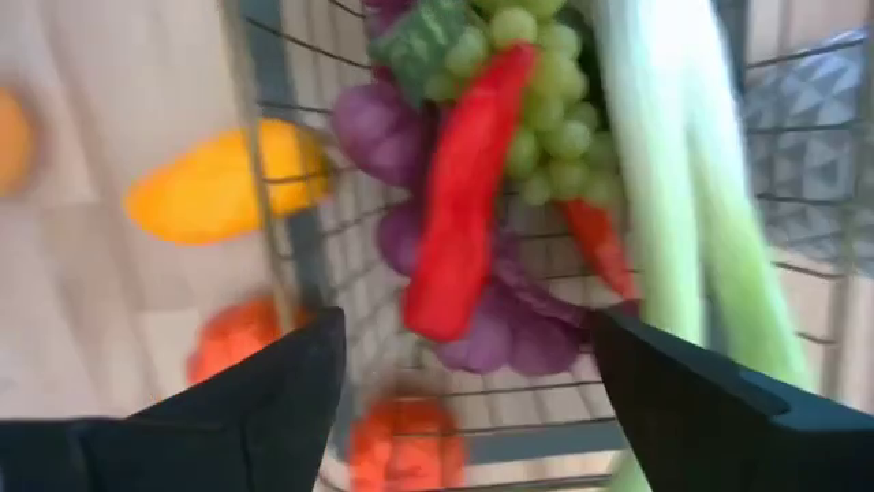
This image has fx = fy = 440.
Suppose someone rolled the red chili at [462, 185] directly at the leek. Would it head toward the left or right of the photo? Format: JSON
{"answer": "right"}
If the camera had to dodge the leek, which way should it dodge, right or left? Format: JSON
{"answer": "left"}
